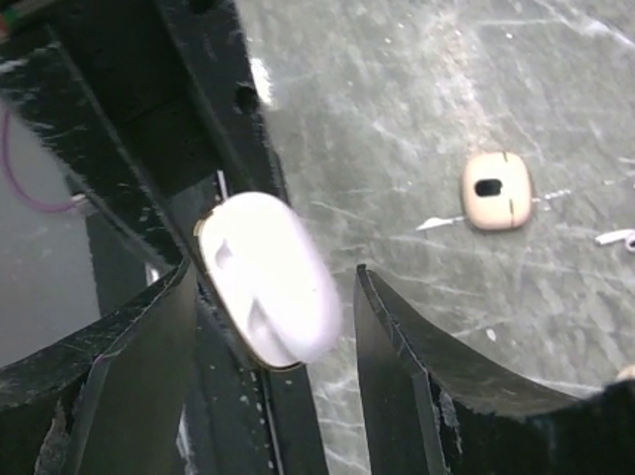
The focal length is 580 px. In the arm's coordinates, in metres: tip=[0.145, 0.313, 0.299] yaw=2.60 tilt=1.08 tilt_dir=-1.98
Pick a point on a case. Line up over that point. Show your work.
Case: at (268, 279)
Where the gripper would land: (292, 287)
Offset right in the picture ~ -0.007 m
Offset up in the picture ~ 0.003 m
Picture right, in the arm's axes = (cos(yaw), sin(yaw)) = (cos(2.60), sin(2.60)) = (-0.857, 0.516)
Picture up, in the arm's axes = (-sin(yaw), cos(yaw)) = (-0.516, -0.857)
Move = offset right * picture right + offset up * picture up = -0.007 * (-0.857, 0.516) + 0.003 * (-0.516, -0.857) = (0.004, -0.006) m
New position = tip + move = (0.145, 0.313) + (0.004, -0.006) = (0.149, 0.307) m
Length of the move = sqrt(0.004**2 + (-0.006)**2) = 0.007 m
Lined up before the move (within 0.02 m)? 0.007 < 0.02, so yes
